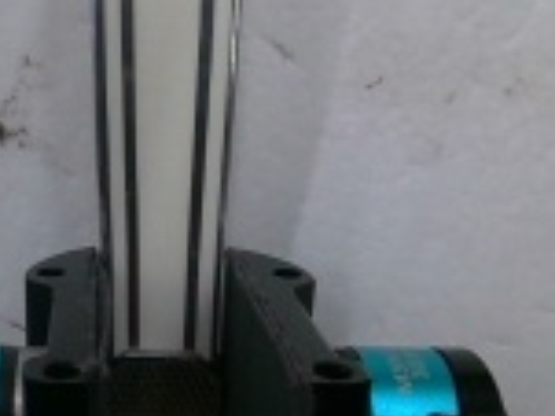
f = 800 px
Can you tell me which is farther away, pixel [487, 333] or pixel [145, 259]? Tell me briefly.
That would be pixel [487, 333].
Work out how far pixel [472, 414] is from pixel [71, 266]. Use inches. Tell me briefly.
I'd say 1.7 inches.
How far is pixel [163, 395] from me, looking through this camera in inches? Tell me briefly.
3.5 inches.
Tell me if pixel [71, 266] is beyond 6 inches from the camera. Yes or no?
no
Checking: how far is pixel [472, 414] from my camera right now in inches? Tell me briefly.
That's 3.0 inches.
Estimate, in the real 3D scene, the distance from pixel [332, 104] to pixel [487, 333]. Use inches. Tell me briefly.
The distance is about 1.4 inches.
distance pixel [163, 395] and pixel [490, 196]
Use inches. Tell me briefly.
Around 2.1 inches, point to point.
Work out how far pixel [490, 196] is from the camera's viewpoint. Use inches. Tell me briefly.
4.5 inches.
